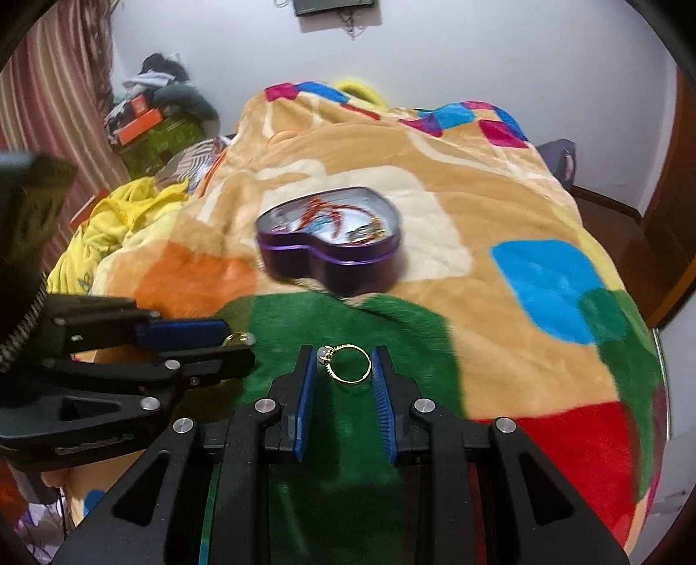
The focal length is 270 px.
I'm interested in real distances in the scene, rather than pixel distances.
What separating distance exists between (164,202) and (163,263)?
1.368 ft

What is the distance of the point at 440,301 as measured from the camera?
0.486 ft

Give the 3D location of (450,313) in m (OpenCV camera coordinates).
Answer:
(0.056, 0.016, 0.140)

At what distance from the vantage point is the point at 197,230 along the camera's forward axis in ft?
0.66

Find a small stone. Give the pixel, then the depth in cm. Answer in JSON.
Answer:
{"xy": [349, 364], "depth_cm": 13.0}

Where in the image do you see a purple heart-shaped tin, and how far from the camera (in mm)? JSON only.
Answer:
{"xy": [331, 257], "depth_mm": 148}

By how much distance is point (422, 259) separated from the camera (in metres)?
0.18

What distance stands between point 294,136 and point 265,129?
9.6 centimetres

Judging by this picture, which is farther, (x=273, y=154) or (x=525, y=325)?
(x=273, y=154)

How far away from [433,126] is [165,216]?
0.63 metres

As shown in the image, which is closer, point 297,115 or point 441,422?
point 441,422

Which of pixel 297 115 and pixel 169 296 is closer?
pixel 169 296

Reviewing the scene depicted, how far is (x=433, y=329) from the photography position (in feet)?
0.42

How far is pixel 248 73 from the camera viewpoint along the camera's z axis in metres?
1.12

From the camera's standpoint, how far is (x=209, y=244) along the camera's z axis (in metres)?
0.20

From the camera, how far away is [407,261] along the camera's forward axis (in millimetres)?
180

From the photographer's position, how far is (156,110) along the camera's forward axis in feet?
3.21

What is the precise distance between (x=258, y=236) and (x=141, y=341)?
0.10 m

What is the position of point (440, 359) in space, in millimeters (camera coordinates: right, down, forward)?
(45, 37, 121)
